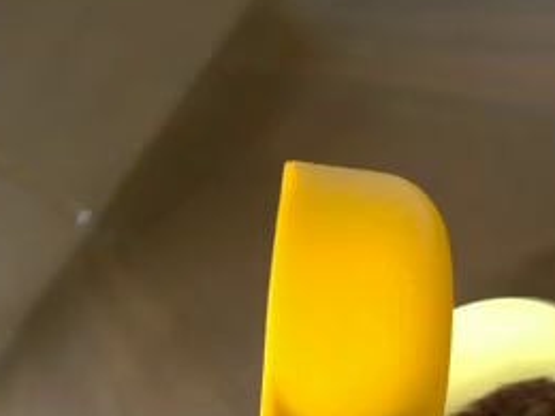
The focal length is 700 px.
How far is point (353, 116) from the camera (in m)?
0.581
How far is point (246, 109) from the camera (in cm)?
76.5
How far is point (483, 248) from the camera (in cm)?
39.8
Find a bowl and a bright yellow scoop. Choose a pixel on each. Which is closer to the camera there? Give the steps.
Bowl: at (519, 338), depth ≈ 26.0 cm
Bright yellow scoop: at (361, 301), depth ≈ 9.9 cm
Compare the depths: 9.9 < 26.0
Closer: bright yellow scoop
